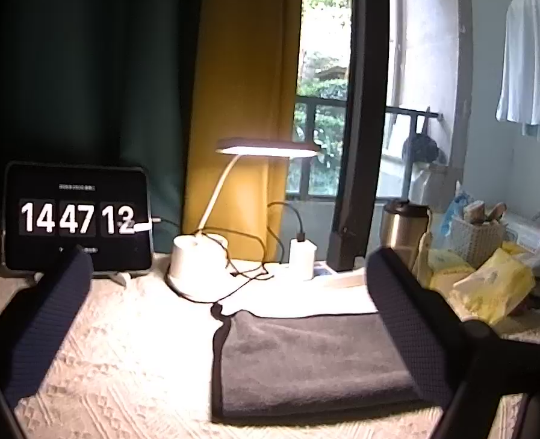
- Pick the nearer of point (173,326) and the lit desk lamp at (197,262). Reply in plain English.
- Of the two, point (173,326) and the lit desk lamp at (197,262), the one nearest the camera is point (173,326).
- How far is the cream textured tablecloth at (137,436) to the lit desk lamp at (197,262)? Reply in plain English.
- The Euclidean distance from the cream textured tablecloth at (137,436) to the lit desk lamp at (197,262) measures 0.333 metres.
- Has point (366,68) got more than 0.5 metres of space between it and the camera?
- yep
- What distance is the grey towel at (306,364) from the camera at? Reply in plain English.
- The range from the camera to the grey towel at (306,364) is 0.423 metres.
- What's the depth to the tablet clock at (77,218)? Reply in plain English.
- The z-distance from the camera to the tablet clock at (77,218) is 0.540 metres.
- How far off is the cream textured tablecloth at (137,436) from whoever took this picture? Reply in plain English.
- Looking through the camera, the cream textured tablecloth at (137,436) is about 0.283 metres away.
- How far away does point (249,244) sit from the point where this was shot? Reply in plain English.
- The estimated depth of point (249,244) from the camera is 0.663 metres.
